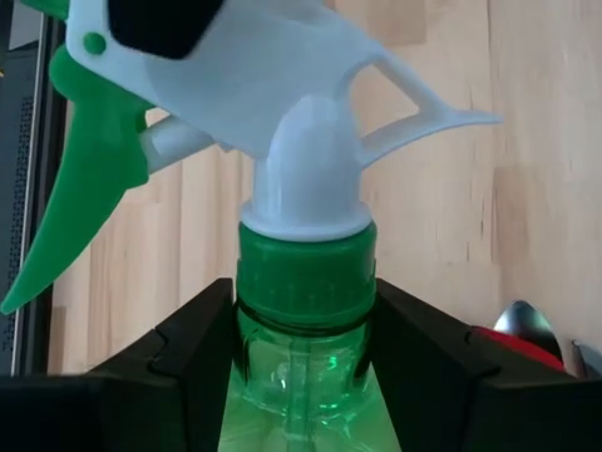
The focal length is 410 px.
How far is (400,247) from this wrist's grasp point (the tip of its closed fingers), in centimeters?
22.7

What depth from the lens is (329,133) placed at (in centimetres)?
7.3

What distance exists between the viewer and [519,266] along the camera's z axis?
310 millimetres

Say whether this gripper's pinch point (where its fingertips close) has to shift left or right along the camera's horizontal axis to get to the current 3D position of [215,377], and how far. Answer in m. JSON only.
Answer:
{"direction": "left", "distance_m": 0.017}

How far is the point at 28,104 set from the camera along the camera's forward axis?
586 mm

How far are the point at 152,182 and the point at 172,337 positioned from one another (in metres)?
0.32

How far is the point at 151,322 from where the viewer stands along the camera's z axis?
347 millimetres

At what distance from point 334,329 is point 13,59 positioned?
75.2 cm

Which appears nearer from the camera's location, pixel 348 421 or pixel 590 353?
pixel 348 421

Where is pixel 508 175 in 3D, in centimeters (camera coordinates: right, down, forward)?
(15.4, -3.8, 31.8)

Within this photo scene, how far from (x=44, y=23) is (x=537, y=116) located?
45.9 centimetres

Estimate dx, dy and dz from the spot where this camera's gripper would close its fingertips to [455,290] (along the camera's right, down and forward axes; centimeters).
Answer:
(11.5, 2.8, 20.4)

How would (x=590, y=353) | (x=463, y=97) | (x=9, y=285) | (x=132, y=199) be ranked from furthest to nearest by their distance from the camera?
1. (x=9, y=285)
2. (x=132, y=199)
3. (x=463, y=97)
4. (x=590, y=353)

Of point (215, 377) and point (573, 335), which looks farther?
point (573, 335)

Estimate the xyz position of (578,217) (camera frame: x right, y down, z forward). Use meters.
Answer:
(0.198, -0.006, 0.308)

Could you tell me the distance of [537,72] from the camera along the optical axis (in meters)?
0.33

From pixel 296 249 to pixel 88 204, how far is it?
43mm

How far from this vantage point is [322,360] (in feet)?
0.28

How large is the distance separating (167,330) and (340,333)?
35 mm

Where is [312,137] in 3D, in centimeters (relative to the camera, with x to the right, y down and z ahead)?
(0.2, -1.6, 7.2)

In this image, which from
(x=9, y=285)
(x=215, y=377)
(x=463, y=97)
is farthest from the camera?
(x=9, y=285)

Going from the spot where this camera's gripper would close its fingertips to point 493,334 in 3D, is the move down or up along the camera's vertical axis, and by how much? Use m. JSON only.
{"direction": "down", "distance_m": 0.049}

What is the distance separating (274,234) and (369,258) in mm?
21

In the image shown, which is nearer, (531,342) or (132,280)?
(531,342)

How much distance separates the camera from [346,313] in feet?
0.27

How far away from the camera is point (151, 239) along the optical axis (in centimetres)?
35.7

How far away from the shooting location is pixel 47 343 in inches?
14.10
